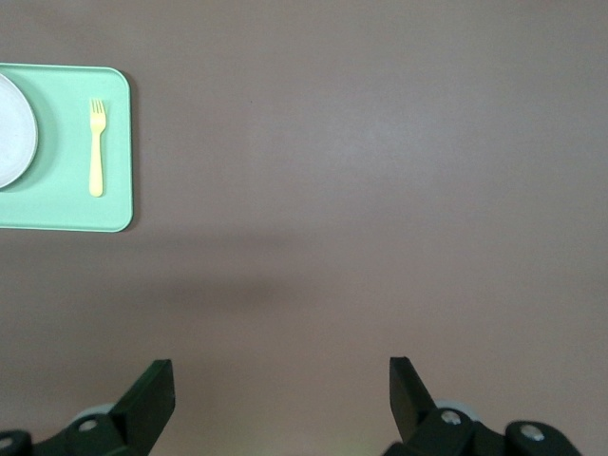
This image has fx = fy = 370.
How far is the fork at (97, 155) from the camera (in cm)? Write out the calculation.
True span ~ 15.7 cm
Edge pixels: (97, 99), (97, 196)
Span in pixels = 196 - 99 = 97 px
Distance = focal length * true span / span in pixels = 370 * 15.7 / 97 = 59.9 cm
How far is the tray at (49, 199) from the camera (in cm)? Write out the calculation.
True span ~ 26.5 cm
Edge pixels: (66, 66), (66, 229)
Span in pixels = 229 - 66 = 163 px
Distance = focal length * true span / span in pixels = 370 * 26.5 / 163 = 60.2 cm
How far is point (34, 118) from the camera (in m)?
0.579
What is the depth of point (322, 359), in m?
0.649
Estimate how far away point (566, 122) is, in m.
0.581
